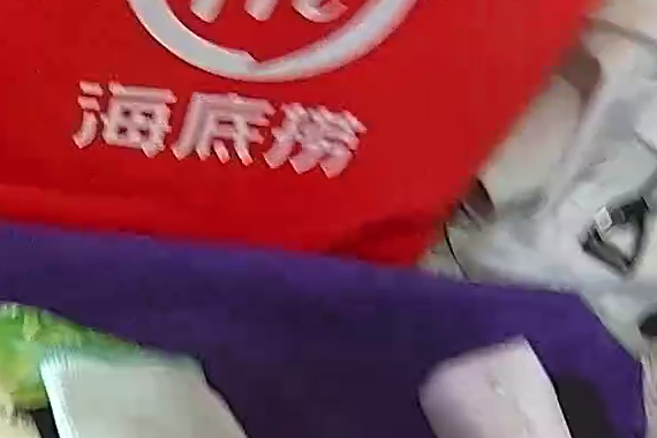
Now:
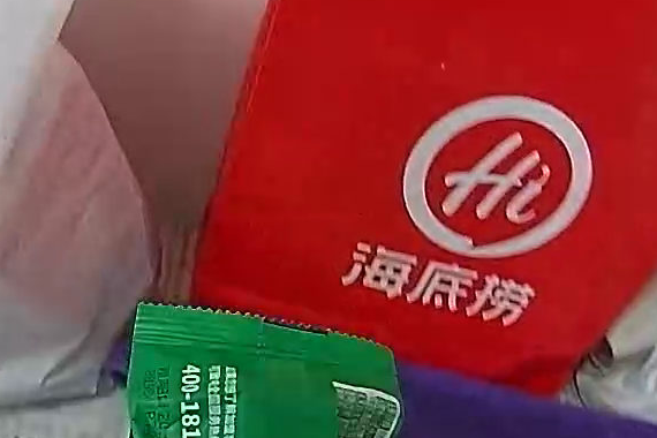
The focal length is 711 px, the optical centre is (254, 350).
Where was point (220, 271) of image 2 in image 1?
out of view
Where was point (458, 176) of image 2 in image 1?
out of view
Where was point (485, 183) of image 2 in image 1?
out of view
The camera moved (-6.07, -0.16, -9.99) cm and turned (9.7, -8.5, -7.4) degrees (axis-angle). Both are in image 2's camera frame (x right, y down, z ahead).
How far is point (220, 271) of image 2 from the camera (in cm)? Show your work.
In image 1: out of view, so can't triangulate
Depth ≈ 34.6 cm
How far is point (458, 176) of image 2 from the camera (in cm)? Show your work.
In image 1: out of view, so can't triangulate
Depth ≈ 28.7 cm
